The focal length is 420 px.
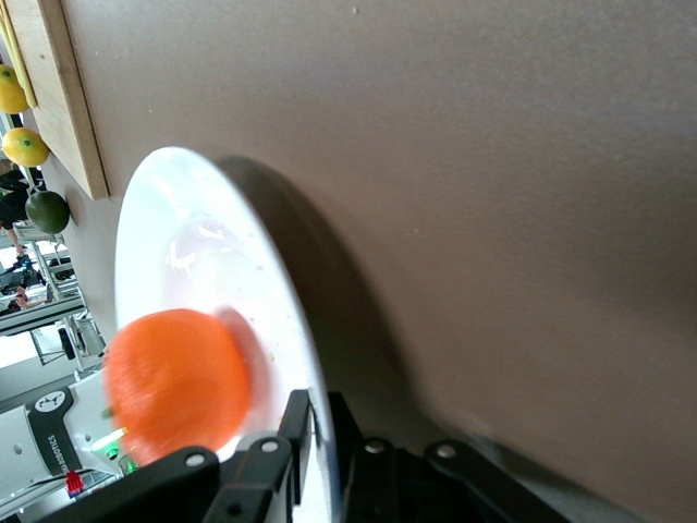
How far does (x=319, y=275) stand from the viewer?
0.159 meters

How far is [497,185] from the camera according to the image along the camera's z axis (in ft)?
0.296

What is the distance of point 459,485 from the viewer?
100 mm

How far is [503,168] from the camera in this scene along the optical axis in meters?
0.088

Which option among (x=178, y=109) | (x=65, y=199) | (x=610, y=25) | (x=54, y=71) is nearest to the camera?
(x=610, y=25)

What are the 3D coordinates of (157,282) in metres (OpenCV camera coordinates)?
(-0.118, 0.012, 0.256)

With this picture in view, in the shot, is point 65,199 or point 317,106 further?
point 65,199

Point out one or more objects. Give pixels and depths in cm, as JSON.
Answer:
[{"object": "plate", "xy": [196, 240], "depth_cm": 21.8}]

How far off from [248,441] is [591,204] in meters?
0.195

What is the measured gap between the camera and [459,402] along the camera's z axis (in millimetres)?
119

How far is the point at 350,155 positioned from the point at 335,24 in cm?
3.5

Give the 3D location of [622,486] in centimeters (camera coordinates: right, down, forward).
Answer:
(5.7, 4.7, 8.8)

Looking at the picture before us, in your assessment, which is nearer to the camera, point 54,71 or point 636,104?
point 636,104

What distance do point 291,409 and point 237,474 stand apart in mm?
39

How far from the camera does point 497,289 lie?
98 millimetres

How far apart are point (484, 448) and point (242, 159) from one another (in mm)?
143

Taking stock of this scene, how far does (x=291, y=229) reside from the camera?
16.6 cm

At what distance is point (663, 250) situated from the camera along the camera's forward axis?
7.0 cm
